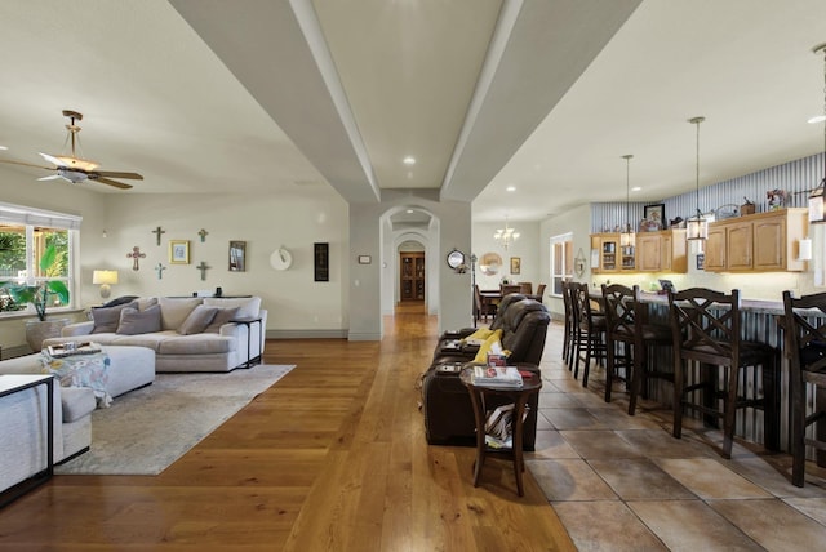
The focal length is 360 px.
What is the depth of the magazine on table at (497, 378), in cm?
213.8
